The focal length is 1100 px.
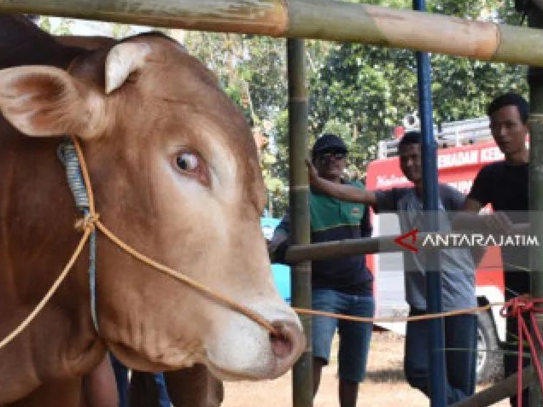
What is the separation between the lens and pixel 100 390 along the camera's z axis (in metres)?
3.83

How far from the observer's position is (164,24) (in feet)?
7.00

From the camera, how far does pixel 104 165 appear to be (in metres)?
2.42

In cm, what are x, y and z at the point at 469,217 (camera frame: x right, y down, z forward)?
(76, 5, 432)

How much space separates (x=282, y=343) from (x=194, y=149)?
475 mm

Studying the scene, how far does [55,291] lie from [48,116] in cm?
41

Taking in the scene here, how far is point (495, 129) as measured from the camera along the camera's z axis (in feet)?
17.1

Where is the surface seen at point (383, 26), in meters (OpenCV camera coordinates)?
(0.24, -0.38, 2.38)

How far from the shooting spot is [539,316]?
105 inches

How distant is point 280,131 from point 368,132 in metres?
4.82

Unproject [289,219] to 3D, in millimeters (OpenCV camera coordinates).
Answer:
(88, 79, 5368)

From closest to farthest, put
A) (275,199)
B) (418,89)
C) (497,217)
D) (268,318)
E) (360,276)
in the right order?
(268,318), (497,217), (418,89), (360,276), (275,199)

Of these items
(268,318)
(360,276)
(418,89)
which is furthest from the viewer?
(360,276)

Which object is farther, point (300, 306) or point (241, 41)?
point (241, 41)

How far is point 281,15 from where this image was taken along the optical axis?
2.24 metres

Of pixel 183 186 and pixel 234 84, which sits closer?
pixel 183 186

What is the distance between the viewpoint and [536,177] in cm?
268

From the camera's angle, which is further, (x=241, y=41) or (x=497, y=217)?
(x=241, y=41)

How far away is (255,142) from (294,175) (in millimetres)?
2672

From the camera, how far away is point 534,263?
2.72 metres

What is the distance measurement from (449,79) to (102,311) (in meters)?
16.6

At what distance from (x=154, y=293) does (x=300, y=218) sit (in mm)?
2991

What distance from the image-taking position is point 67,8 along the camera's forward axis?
6.54ft
